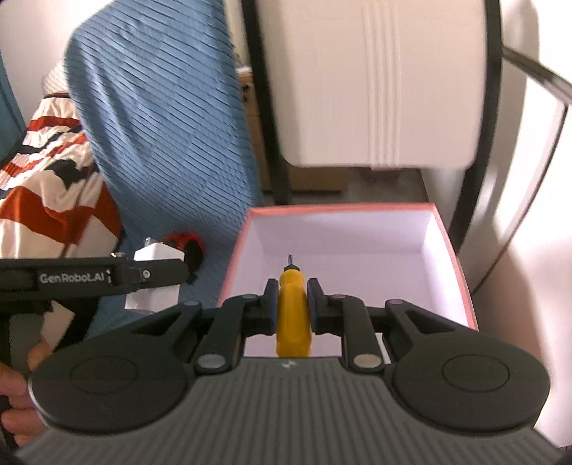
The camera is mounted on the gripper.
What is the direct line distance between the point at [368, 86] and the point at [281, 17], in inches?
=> The distance of the point at [368, 86] from the point at [281, 17] is about 6 inches.
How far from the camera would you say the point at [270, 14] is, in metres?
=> Looking through the camera, the point at [270, 14] is about 0.25 metres away.
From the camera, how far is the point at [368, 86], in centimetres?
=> The point at [368, 86] appears at a camera distance of 30 centimetres.
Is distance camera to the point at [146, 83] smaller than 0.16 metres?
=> No
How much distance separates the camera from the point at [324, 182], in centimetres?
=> The range from the camera to the point at [324, 182] is 114 centimetres.
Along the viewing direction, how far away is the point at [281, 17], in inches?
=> The range from the camera to the point at [281, 17] is 10 inches.
